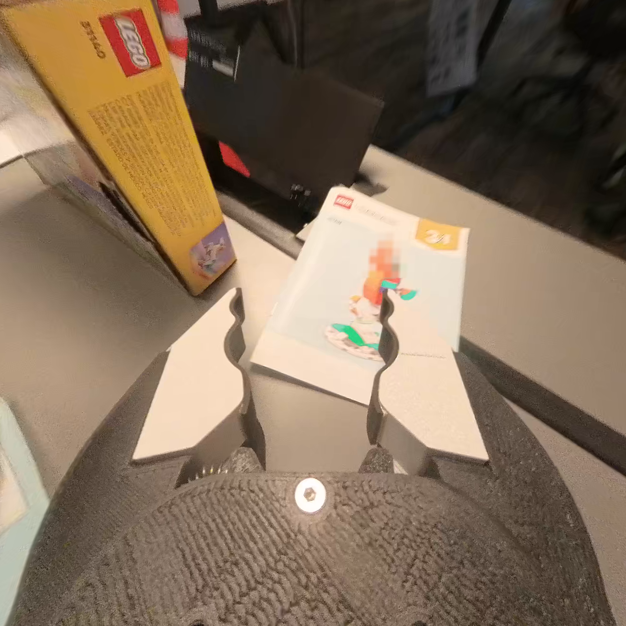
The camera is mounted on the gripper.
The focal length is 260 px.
| the spot at (16, 314) camera distance | 18 cm |
| the counter at (84, 321) to the lego box at (135, 135) depth separation | 7 cm |
| the spot at (108, 409)/the spot at (203, 326) farther from lens | the spot at (108, 409) |
| the spot at (406, 93) depth | 192 cm |
